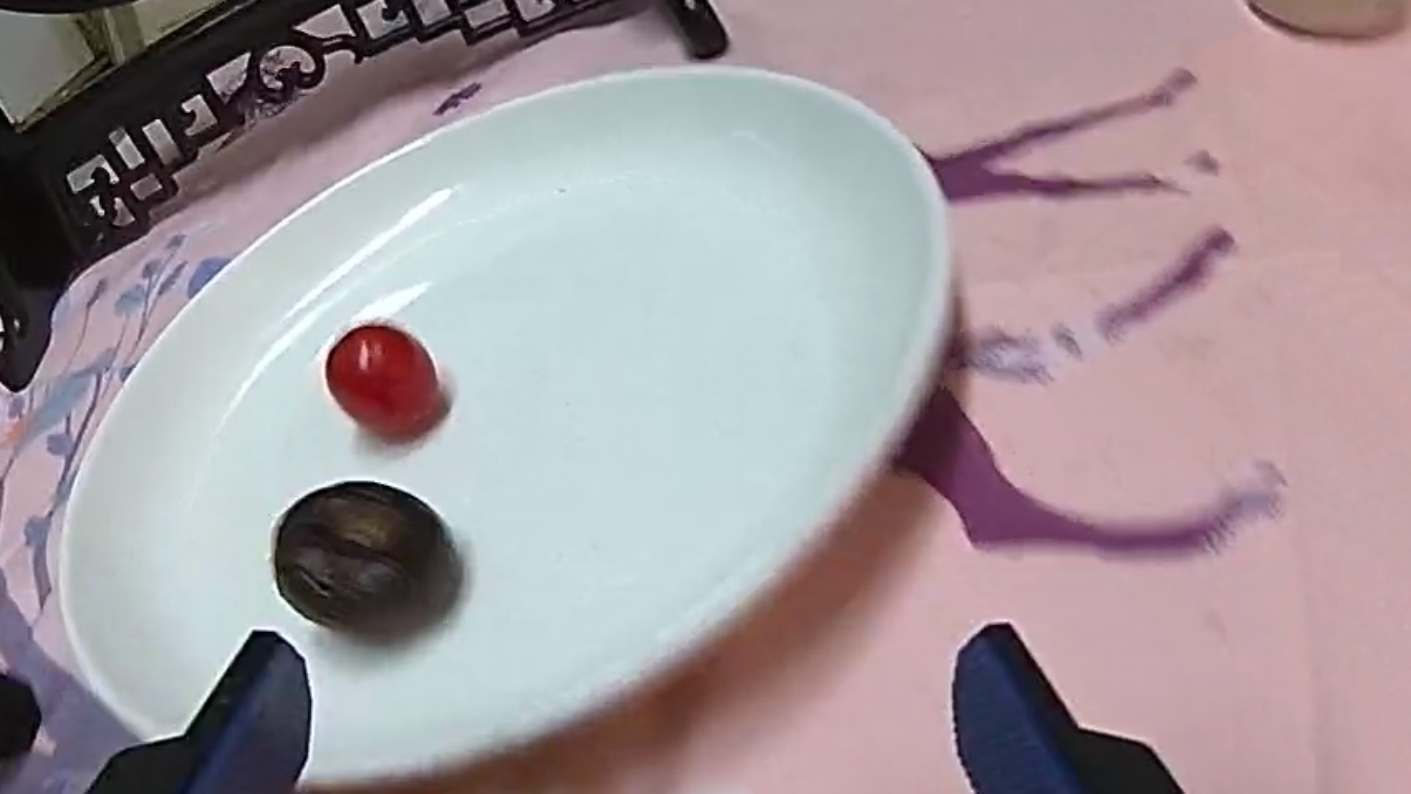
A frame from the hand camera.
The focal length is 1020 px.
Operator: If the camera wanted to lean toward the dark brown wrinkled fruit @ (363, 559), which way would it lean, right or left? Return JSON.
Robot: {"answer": "left"}
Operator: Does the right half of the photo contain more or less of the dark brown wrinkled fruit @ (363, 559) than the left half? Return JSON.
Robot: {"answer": "less"}
